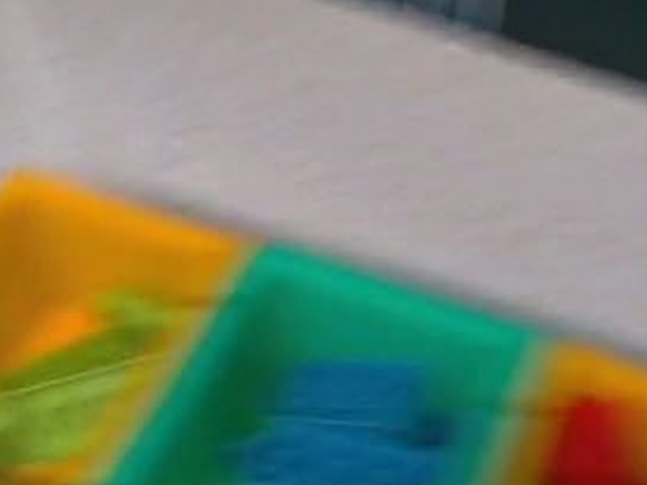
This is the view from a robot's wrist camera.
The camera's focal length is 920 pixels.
The distance between the lens and point 539,229 is 479 millimeters.
From the lens, point 339,184 is about 509 millimeters away.
As far as I can tell, point 396,462 is 338 millimeters from the camera.
The distance from the camera to point 547,443 is 316 millimeters.
Between point 629,34 and point 419,271, the one more in the foreground is point 419,271.
